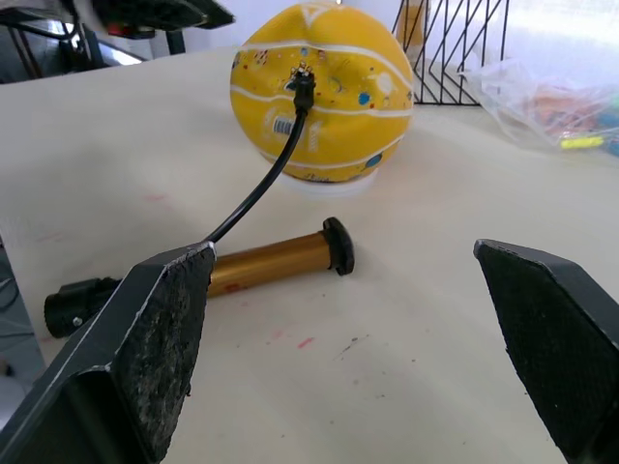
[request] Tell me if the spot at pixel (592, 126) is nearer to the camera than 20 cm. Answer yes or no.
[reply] no
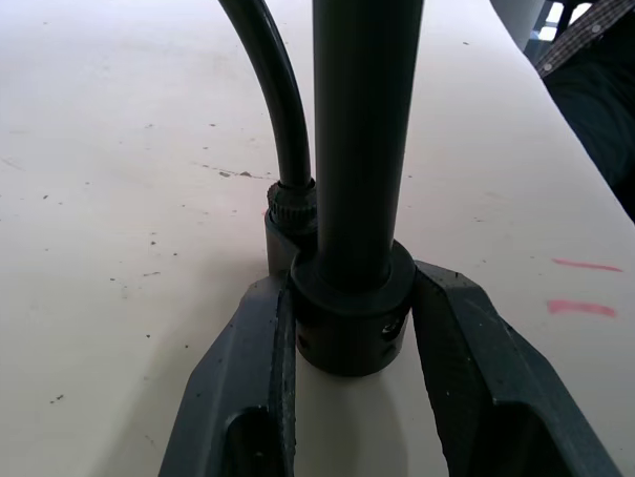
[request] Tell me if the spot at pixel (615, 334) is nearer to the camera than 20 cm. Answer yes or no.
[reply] yes
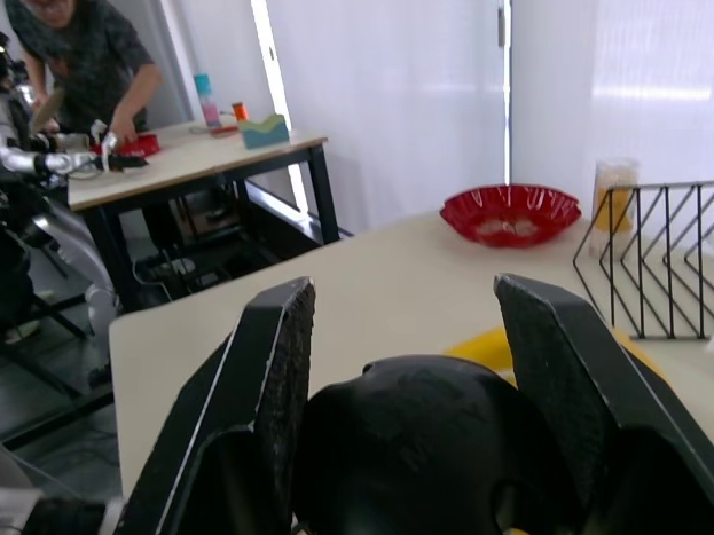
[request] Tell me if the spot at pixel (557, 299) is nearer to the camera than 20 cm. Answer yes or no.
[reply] yes
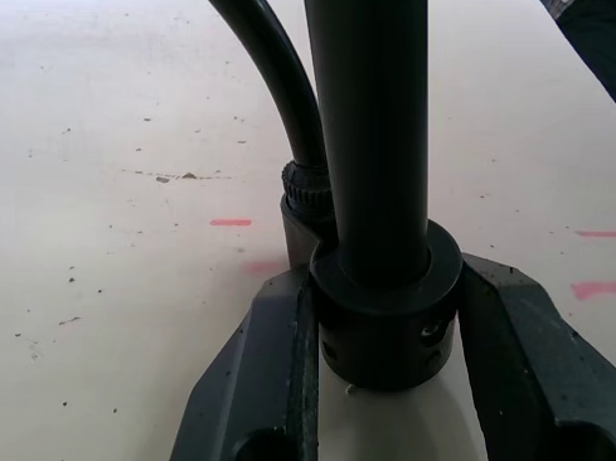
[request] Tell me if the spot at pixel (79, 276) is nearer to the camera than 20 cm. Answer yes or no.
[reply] yes
